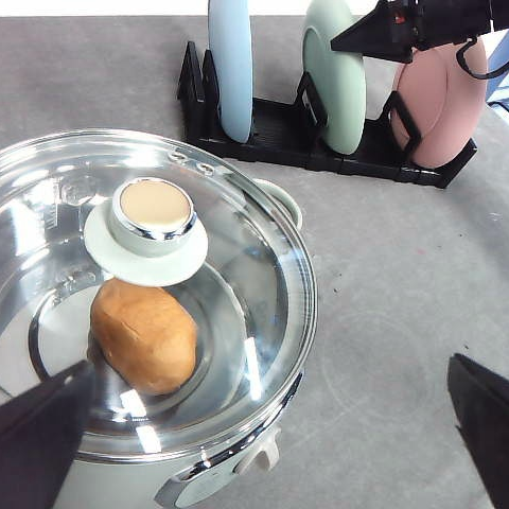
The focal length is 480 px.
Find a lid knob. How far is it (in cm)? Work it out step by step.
Pixel: (151, 210)
Endpoints: (112, 195), (188, 278)
Apparent size = √((188 - 112)² + (278 - 195)²) = 113 px
Physical size ≈ 6.3 cm
Distance from the camera = focal length · physical size / apparent size = 480 · 6.3 / 113 = 26.8 cm
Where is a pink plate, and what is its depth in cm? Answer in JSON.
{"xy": [440, 101], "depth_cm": 63.1}
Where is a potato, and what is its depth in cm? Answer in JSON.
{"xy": [144, 334], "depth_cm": 32.5}
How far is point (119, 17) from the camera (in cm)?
73.6
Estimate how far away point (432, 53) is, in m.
0.641
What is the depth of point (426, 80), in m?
0.657
